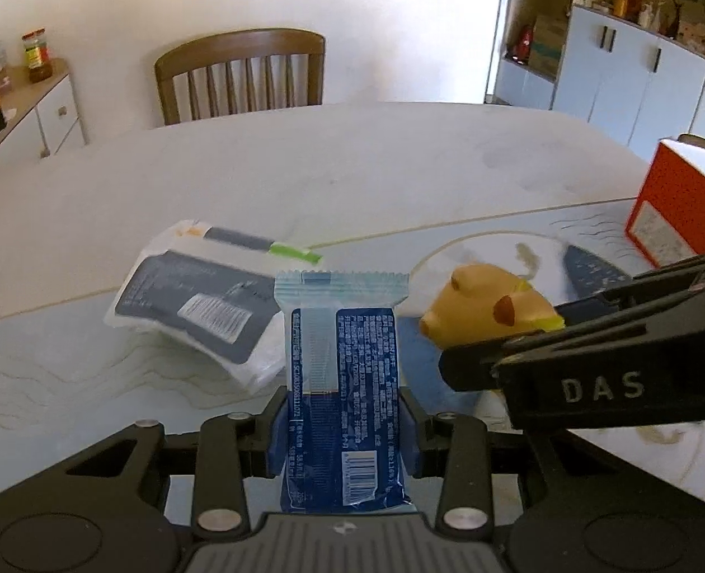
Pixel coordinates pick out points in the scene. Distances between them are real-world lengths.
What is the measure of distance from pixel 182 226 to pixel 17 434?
165 mm

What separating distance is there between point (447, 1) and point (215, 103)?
0.735 meters

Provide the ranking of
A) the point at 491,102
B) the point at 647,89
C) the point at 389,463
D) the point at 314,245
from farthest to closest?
1. the point at 491,102
2. the point at 647,89
3. the point at 314,245
4. the point at 389,463

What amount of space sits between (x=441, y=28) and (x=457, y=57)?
11.8 cm

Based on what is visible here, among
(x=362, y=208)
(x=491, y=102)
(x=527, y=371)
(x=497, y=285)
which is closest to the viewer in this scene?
(x=527, y=371)

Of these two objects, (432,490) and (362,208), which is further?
(362,208)

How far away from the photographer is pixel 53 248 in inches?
11.65

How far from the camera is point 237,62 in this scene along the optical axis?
93.2cm

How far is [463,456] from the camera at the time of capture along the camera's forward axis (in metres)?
0.079

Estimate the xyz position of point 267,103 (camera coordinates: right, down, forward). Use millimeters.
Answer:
(-222, -488, 1029)

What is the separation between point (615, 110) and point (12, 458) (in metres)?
2.579

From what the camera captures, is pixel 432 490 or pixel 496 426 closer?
pixel 432 490

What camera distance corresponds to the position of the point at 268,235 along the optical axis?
0.315 meters

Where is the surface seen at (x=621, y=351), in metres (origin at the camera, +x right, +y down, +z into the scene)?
(0.054, 0.012, 0.070)

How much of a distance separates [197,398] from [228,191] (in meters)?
0.211

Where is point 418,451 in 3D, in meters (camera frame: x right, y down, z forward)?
(0.016, 0.039, 0.094)

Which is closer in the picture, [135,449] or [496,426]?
[135,449]

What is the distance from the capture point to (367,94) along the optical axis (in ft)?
3.808

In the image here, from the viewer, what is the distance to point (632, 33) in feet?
5.004

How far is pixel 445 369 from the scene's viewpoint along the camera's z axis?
16.1cm

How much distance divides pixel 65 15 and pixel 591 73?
96.81 inches

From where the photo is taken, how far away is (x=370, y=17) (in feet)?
3.260

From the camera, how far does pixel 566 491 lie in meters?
0.061
